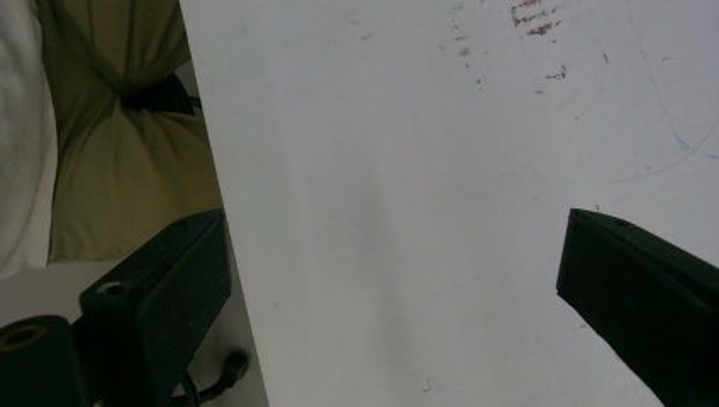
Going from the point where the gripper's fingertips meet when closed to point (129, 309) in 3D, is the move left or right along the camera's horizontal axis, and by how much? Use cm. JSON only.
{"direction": "left", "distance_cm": 4.6}

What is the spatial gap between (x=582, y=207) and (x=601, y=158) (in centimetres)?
3.5

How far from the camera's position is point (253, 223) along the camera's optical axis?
245 mm

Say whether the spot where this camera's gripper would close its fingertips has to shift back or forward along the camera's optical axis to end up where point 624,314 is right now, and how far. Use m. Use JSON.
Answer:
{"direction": "back", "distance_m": 0.038}

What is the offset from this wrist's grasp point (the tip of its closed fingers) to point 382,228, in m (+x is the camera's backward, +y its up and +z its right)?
(-0.129, -0.007, 0.007)

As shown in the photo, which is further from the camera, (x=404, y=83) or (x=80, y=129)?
(x=80, y=129)

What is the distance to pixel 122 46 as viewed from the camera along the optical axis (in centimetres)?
42.1

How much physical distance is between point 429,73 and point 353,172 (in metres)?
0.085

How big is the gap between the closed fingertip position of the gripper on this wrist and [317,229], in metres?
0.136

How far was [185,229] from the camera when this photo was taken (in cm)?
8.3

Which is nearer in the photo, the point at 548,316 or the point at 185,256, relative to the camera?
the point at 185,256

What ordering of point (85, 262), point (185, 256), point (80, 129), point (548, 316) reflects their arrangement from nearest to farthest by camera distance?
1. point (185, 256)
2. point (548, 316)
3. point (80, 129)
4. point (85, 262)

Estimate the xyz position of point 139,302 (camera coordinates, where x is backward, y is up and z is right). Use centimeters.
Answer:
(-6.1, -1.6, -3.6)

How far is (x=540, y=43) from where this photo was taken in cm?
24.9

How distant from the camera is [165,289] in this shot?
6.7 cm

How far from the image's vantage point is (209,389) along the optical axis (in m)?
0.752

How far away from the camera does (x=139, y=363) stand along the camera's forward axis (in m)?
0.062

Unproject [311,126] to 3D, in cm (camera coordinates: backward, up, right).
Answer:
(-24.9, 5.3, -3.2)

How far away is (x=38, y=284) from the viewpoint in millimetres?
767

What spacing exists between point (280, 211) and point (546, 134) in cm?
18.4

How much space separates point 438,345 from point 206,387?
2.425 ft

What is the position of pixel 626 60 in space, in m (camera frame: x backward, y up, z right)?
(-0.246, 0.097, 0.182)

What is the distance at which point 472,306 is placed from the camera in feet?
0.772

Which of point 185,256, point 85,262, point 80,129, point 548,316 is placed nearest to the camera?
point 185,256

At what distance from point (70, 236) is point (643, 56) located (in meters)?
0.514

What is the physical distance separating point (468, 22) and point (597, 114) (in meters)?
0.106
